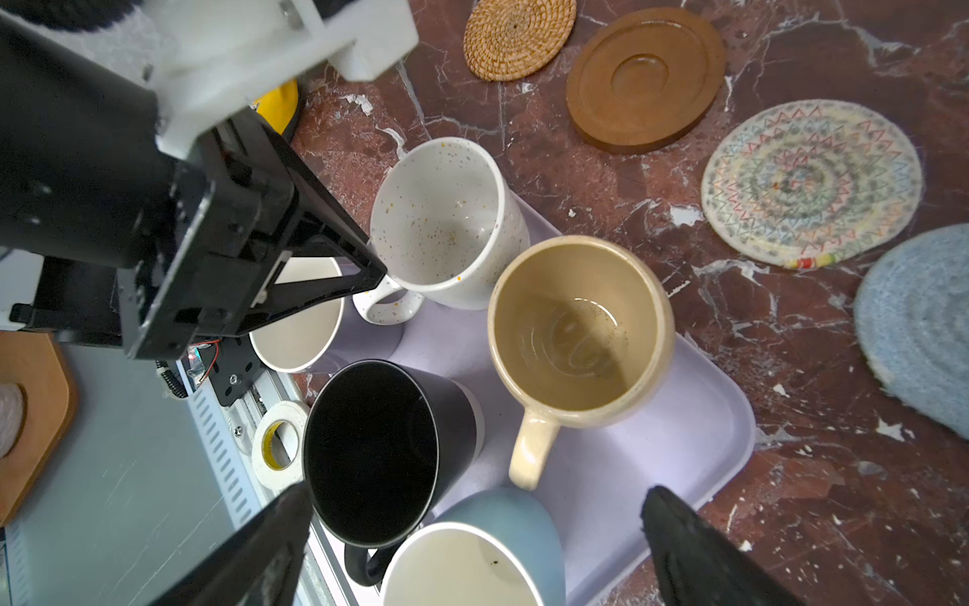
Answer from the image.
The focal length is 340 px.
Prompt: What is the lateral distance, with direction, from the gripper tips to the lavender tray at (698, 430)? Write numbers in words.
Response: Fourteen centimetres to the right

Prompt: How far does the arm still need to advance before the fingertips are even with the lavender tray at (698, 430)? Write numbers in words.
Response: Ten centimetres

